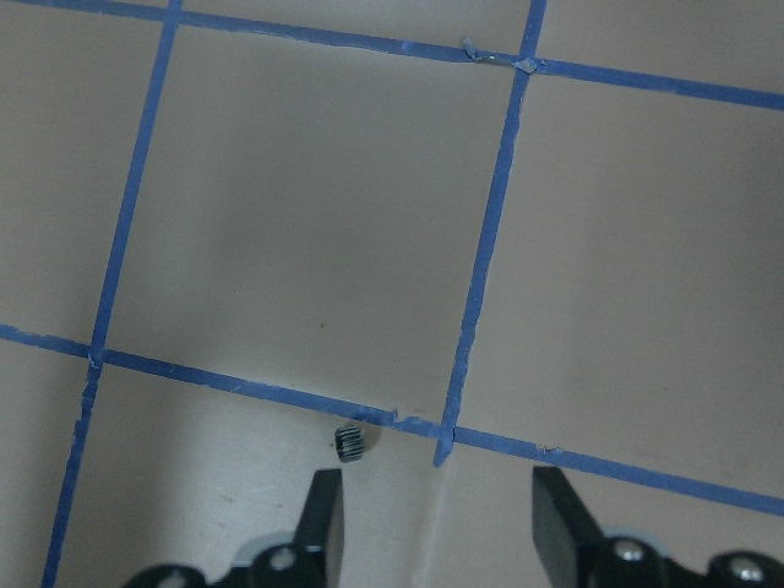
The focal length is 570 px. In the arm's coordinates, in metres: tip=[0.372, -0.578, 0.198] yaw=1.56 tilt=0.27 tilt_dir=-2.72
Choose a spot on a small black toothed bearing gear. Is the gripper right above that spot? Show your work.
Small black toothed bearing gear: at (349, 444)
Going straight down, the gripper lands at: (452, 428)
Offset right in the image ≈ -0.065 m
Offset up in the image ≈ -0.010 m
Image right, in the arm's axes = (cos(yaw), sin(yaw)) = (cos(1.56), sin(1.56)) = (0.011, 1.000)
Image up, in the arm's axes = (-sin(yaw), cos(yaw)) = (-1.000, 0.011)
Move = offset right × image right + offset up × image up = -0.065 × (0.011, 1.000) + (-0.010) × (-1.000, 0.011) = (0.009, -0.065) m
New position = tip + move = (0.372, -0.578) + (0.009, -0.065) = (0.381, -0.643) m
Distance to move = √(0.009² + (-0.065)²) = 0.066 m
Lined up (within 0.02 m)? 0.066 ≥ 0.02, so no
